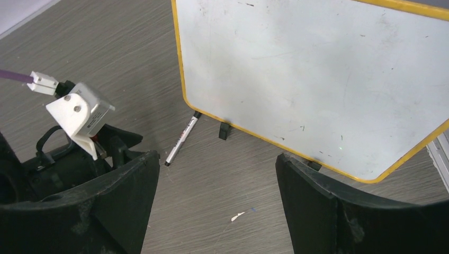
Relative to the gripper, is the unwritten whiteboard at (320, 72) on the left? no
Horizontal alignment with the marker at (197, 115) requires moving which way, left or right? left
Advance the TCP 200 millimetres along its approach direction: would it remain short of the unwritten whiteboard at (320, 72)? no
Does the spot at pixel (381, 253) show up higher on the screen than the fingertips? no
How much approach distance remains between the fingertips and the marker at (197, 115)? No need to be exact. 19 centimetres
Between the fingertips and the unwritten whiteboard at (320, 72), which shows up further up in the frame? the unwritten whiteboard at (320, 72)
